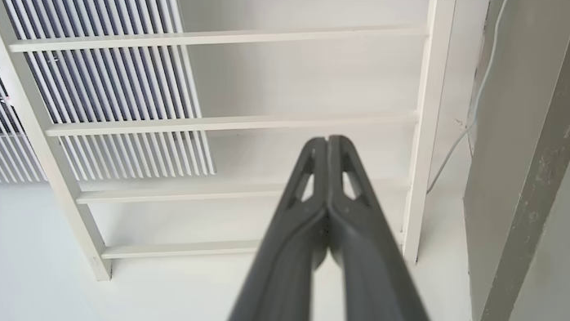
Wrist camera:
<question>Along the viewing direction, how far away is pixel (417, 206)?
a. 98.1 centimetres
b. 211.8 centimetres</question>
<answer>a</answer>
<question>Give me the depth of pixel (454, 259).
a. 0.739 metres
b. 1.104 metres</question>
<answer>b</answer>
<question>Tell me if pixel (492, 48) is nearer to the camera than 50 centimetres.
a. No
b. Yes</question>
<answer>a</answer>
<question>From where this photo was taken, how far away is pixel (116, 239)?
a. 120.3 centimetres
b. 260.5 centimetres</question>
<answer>a</answer>
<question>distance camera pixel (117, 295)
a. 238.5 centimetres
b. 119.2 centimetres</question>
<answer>b</answer>
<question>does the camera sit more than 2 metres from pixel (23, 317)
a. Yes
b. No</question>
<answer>b</answer>
